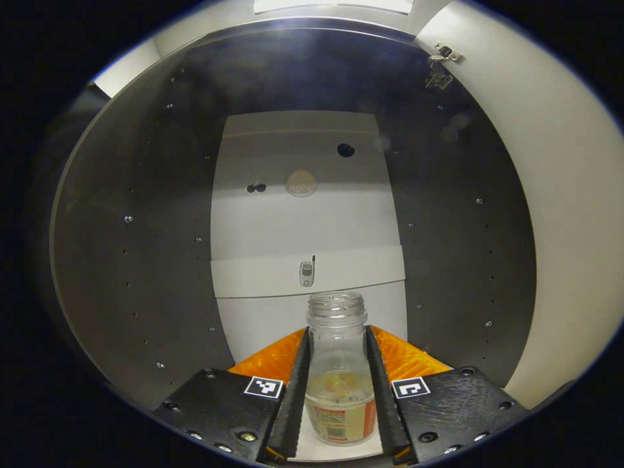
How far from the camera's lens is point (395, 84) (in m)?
0.254

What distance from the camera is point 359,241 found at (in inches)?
13.32

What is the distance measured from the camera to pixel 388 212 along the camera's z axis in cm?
34.9

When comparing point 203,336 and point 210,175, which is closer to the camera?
point 203,336

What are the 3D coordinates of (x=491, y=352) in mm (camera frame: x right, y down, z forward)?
(186, 150, 124)

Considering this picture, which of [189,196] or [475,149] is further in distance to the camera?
[189,196]

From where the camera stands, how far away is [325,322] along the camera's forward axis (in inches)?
4.37

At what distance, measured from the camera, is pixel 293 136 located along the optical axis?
0.368 metres

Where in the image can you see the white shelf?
[303,452]

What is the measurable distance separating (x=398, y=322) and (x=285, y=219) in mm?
289

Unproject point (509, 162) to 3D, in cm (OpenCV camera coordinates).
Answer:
(16.6, -7.4, 10.8)

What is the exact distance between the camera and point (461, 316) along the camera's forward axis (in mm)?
187

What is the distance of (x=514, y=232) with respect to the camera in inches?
4.56

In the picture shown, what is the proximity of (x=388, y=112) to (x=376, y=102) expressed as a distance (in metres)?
0.048

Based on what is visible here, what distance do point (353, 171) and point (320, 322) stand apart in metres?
0.321

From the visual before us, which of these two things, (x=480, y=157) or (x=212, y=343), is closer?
(x=480, y=157)

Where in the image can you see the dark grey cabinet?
(139,260)

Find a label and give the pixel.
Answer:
(340, 424)

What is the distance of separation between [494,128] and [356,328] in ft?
0.742

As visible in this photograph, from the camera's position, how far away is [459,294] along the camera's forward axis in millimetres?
195
